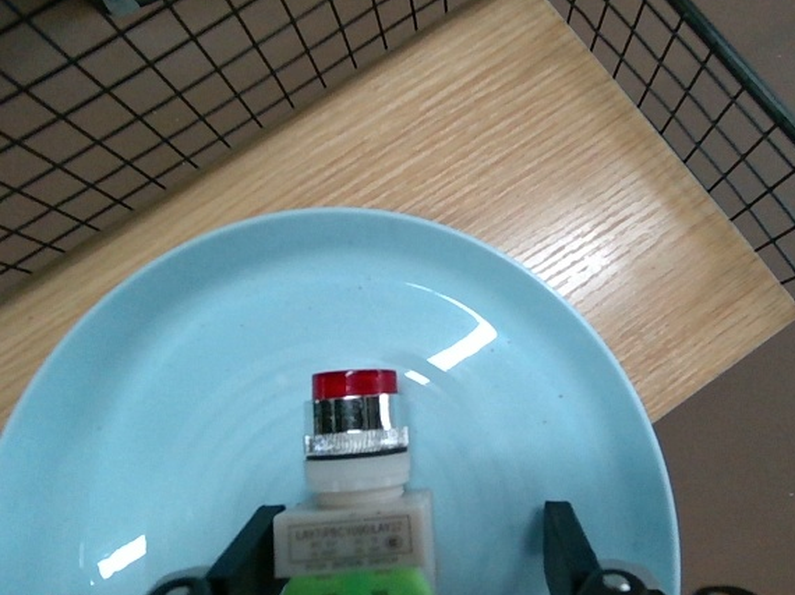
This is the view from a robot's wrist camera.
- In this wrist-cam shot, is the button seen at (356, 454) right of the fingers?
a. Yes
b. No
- b
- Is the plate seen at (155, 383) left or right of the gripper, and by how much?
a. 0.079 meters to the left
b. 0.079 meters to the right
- a
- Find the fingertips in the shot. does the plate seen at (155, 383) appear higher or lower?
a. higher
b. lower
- a
